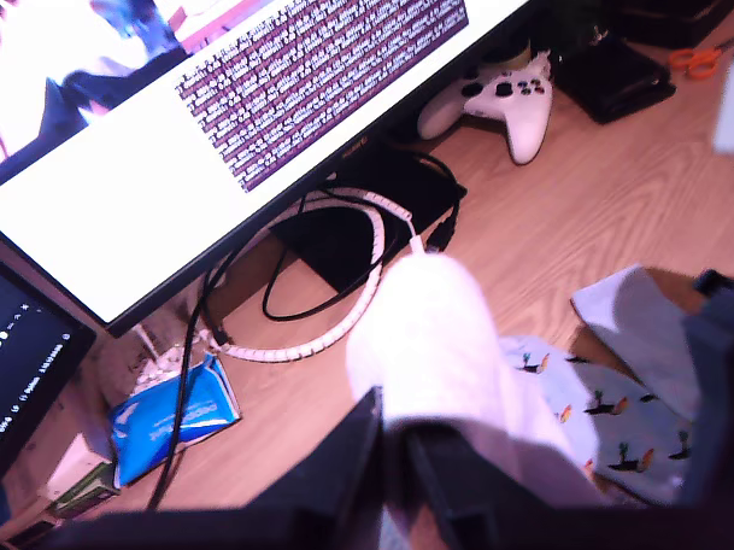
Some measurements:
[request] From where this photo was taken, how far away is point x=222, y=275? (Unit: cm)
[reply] 61.2 cm
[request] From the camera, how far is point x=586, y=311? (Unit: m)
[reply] 0.456 m
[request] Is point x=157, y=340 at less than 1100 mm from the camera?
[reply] yep
